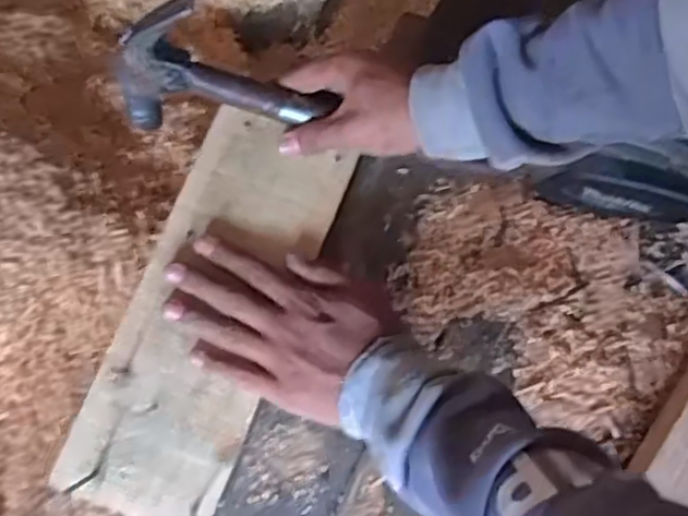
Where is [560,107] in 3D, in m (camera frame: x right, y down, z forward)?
(0.124, -0.085, 0.433)

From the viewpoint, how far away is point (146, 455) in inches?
18.55

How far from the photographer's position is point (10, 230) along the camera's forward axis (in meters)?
0.69

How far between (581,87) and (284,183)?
0.686ft

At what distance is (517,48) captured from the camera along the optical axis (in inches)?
17.31

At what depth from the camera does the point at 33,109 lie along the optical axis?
2.532 ft

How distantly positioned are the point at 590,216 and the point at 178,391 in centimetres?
32.0

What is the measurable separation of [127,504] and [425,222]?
0.28 metres

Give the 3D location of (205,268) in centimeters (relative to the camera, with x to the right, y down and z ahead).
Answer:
(-9.2, 0.8, 49.7)

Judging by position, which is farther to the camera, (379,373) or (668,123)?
(379,373)

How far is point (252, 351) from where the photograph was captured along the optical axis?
1.582 ft

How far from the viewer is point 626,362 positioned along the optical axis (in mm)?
522

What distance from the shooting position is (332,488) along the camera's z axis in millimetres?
491

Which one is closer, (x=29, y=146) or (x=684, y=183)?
(x=684, y=183)

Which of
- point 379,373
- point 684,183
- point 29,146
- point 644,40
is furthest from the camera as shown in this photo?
point 29,146

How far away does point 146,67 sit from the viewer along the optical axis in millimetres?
512

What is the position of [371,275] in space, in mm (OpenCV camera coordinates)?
(20, 13, 538)

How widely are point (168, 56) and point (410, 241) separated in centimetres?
21.1

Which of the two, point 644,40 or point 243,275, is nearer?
point 644,40

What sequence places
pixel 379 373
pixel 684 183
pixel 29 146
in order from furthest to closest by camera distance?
pixel 29 146, pixel 684 183, pixel 379 373

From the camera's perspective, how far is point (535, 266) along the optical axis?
54.1 cm

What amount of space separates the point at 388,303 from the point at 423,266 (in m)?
0.04

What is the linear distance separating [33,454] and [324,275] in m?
0.39
